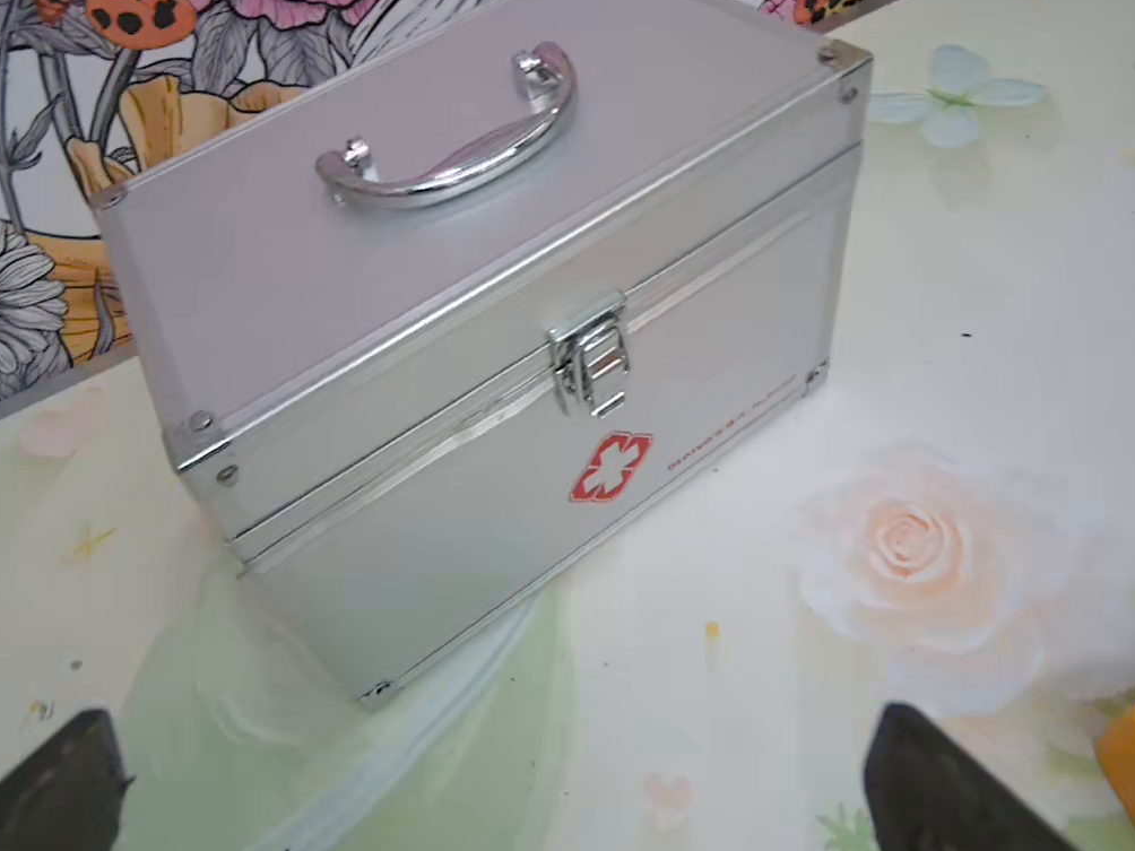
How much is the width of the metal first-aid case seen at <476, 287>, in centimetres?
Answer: I'd say 24.2 centimetres.
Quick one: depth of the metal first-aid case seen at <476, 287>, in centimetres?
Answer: It's 21.6 centimetres away.
